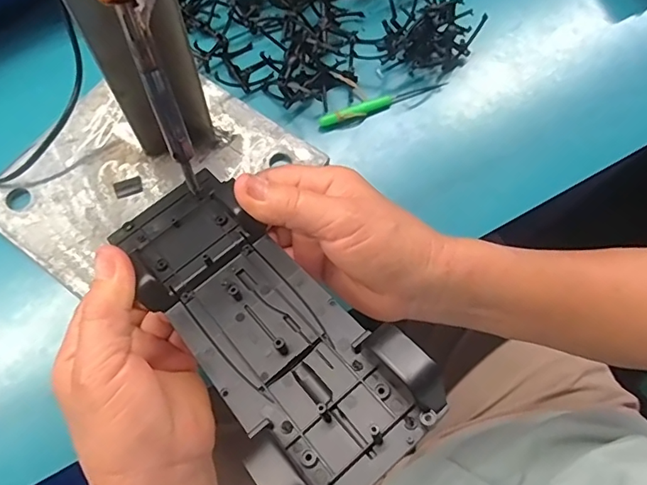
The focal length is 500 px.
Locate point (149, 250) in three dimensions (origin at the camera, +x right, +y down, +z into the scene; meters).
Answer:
(-0.097, 0.004, 0.271)

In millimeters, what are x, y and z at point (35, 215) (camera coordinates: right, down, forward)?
(-213, -20, 360)

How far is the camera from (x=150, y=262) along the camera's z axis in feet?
0.873

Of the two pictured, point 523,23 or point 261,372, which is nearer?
point 261,372

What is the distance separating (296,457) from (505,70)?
376mm

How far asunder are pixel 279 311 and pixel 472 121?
0.882 ft

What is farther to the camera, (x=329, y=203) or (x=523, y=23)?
(x=523, y=23)

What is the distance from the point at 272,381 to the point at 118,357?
2.91 inches

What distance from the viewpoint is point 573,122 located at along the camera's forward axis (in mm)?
430

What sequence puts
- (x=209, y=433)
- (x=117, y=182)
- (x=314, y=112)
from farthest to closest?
(x=314, y=112) > (x=117, y=182) > (x=209, y=433)

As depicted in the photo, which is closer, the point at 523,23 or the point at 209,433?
the point at 209,433

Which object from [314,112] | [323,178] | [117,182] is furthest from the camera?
[314,112]

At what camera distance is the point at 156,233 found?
278 mm

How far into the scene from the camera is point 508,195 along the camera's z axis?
1.310ft

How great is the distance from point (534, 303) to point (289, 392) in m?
0.159

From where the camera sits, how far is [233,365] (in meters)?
0.228

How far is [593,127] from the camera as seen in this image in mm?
430

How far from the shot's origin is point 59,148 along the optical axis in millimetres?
382

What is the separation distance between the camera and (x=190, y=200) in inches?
11.31

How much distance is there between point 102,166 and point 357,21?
0.833ft

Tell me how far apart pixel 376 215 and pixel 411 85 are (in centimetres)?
20.8

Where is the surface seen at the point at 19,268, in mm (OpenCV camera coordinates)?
(-217, 19, 348)

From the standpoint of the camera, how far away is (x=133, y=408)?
8.88 inches
